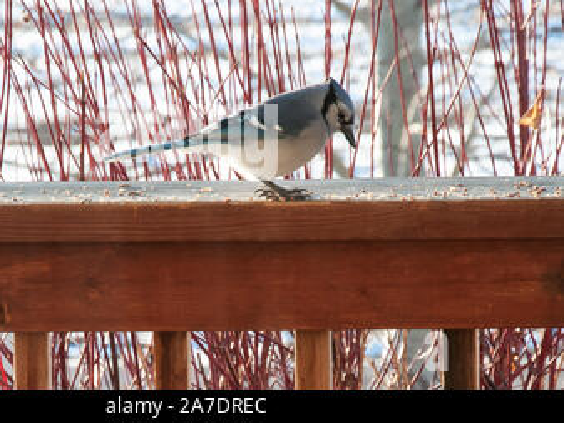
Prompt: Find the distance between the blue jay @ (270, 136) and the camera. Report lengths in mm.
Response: The blue jay @ (270, 136) sits about 1453mm away.

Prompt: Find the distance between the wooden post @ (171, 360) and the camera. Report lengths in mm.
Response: The wooden post @ (171, 360) sits about 1287mm away.

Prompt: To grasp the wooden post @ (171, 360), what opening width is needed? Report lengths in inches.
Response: Probably around 1.2in.

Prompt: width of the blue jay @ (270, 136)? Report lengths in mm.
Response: 102mm or so.

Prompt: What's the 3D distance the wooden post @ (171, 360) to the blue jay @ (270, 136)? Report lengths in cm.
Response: Just about 27.9cm.

